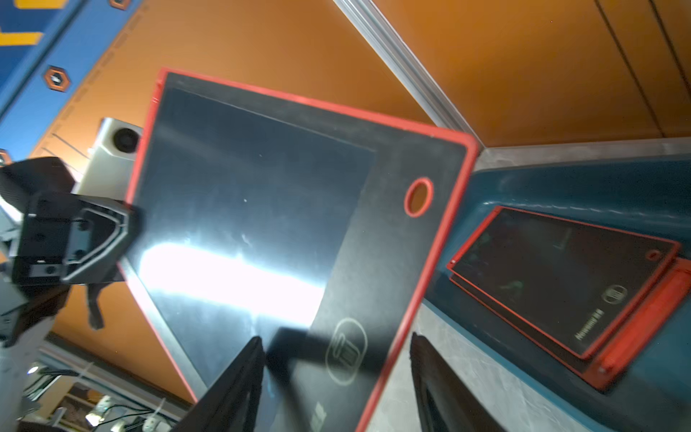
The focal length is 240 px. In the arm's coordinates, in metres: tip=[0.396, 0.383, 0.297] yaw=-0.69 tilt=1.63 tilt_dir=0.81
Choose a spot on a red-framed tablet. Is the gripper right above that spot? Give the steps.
Red-framed tablet: at (569, 273)
Where the gripper would land: (339, 349)
Error right in the image ~ 0.128 m
Error up in the image ~ 0.182 m
Image right, in the arm's axes = (cos(yaw), sin(yaw)) = (cos(-0.69), sin(-0.69)) = (0.771, -0.637)
Image up, in the arm's axes = (-sin(yaw), cos(yaw)) = (0.637, 0.771)
Move = error right * image right + error up * image up = 0.128 * (0.771, -0.637) + 0.182 * (0.637, 0.771) = (0.215, 0.059) m
Target = tip + move = (0.396, 0.383) + (0.215, 0.059) = (0.611, 0.442) m
Distance to move = sqrt(0.215**2 + 0.059**2) = 0.223 m
Lined up (within 0.02 m)? 0.223 >= 0.02, so no
